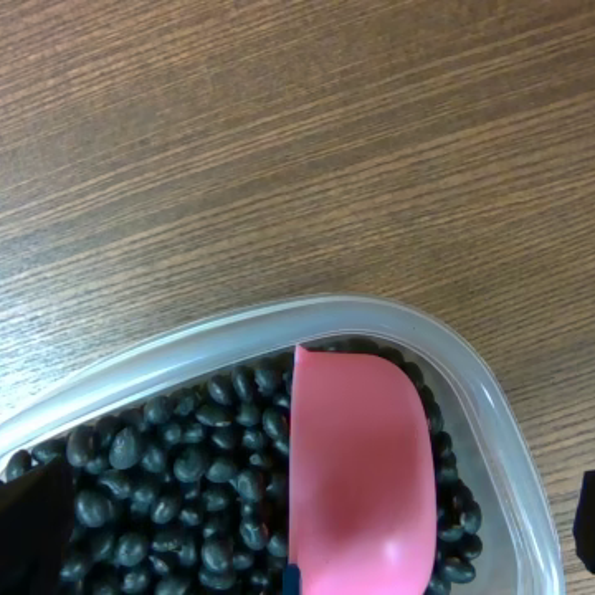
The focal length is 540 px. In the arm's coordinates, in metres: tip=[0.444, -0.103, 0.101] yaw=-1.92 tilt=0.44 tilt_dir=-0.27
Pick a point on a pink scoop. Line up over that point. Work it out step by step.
Pink scoop: at (362, 523)
Going straight down, the gripper lands at: (339, 439)
Error right in the picture: about 0.006 m
Error up in the picture: about -0.019 m
Picture right, in the arm's axes = (cos(yaw), sin(yaw)) = (cos(-1.92), sin(-1.92)) = (-0.342, -0.940)
Picture up, in the arm's axes = (-sin(yaw), cos(yaw)) = (0.940, -0.342)
Move = error right * picture right + error up * picture up = 0.006 * (-0.342, -0.940) + (-0.019) * (0.940, -0.342) = (-0.020, 0.001) m
Goal = tip + move = (0.444, -0.103) + (-0.020, 0.001) = (0.424, -0.102) m
Distance to move = sqrt((-0.020)^2 + 0.001^2) = 0.02002 m
Lined up before moving (within 0.02 m)? 0.02002 >= 0.02, so no
